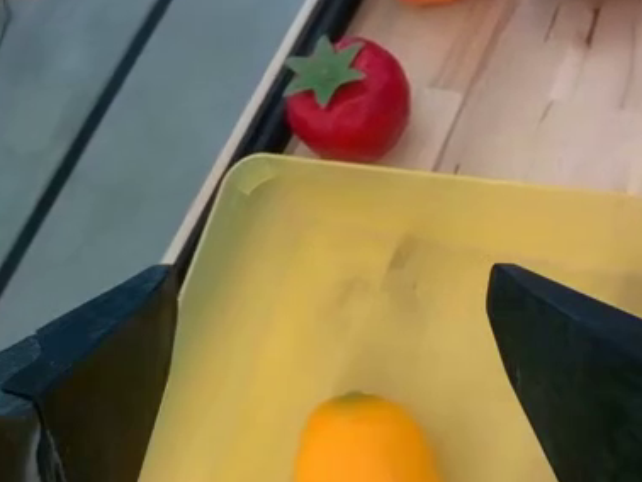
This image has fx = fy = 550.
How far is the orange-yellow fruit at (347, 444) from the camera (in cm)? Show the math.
Real size ≈ 5.0 cm
Opposite edges: (301, 444), (427, 444)
Size in pixels = 427 - 301 = 126 px
Distance = focal length · real size / size in pixels = 550 · 5.0 / 126 = 21.8 cm
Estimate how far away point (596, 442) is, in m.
0.075
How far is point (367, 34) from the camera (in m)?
0.364
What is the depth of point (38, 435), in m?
0.058
